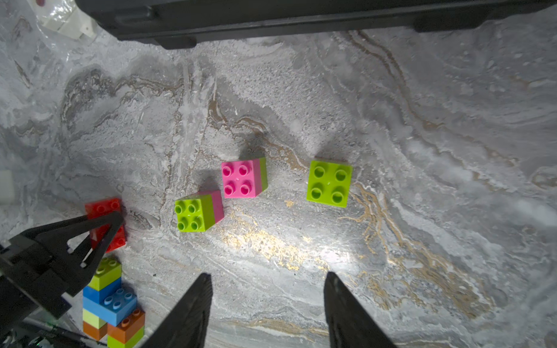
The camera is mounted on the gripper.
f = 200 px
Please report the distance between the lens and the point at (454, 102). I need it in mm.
167 mm.
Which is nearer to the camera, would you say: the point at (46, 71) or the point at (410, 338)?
The point at (410, 338).
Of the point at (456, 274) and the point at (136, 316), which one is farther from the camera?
The point at (136, 316).
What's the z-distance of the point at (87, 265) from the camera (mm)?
221 mm.
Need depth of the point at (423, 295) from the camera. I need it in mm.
192 mm.
